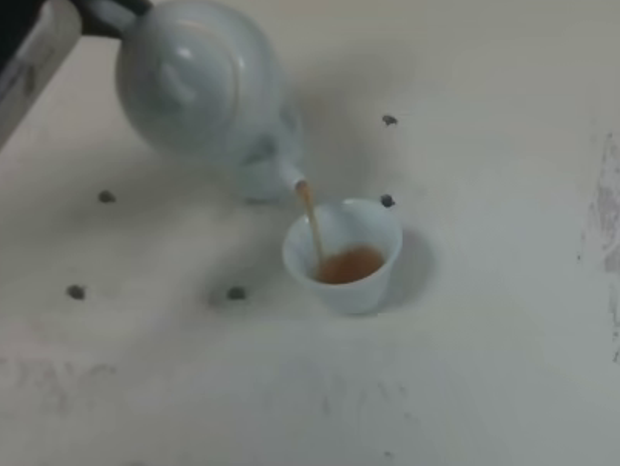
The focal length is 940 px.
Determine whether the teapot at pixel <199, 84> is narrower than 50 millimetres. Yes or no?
no
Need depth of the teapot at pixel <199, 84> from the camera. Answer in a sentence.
In camera coordinates, the teapot at pixel <199, 84> has a depth of 406 millimetres.
